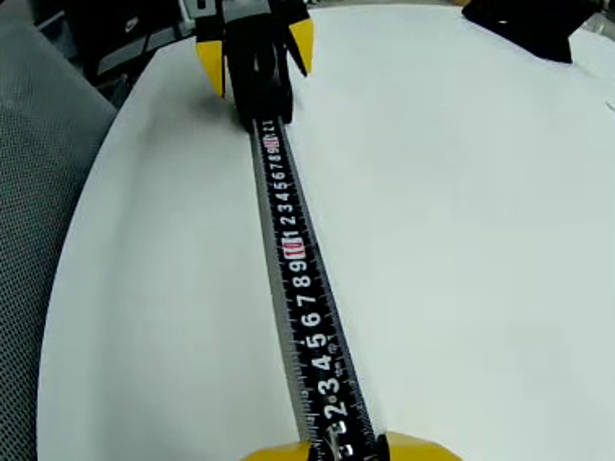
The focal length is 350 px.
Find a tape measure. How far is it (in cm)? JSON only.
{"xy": [333, 419], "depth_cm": 12.0}
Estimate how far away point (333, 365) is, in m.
0.133
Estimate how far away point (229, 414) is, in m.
0.136
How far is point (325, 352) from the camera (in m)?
0.136
